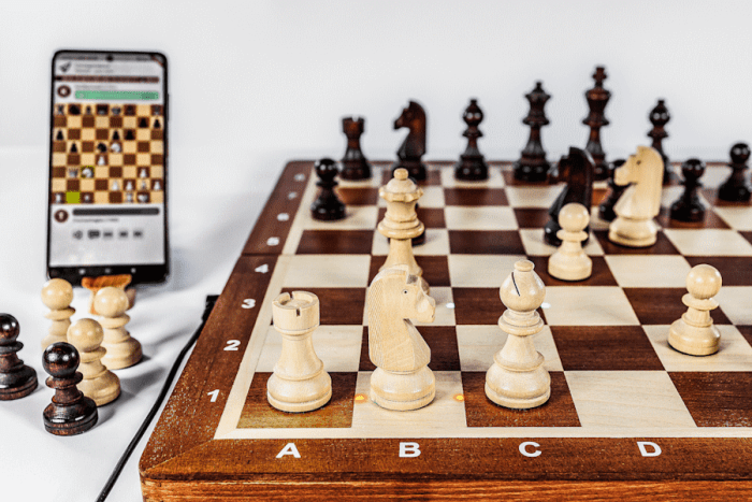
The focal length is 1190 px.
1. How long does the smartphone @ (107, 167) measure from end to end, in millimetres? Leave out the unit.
155
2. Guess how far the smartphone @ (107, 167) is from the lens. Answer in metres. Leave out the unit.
0.82
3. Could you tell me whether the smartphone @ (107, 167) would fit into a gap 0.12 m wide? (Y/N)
Y
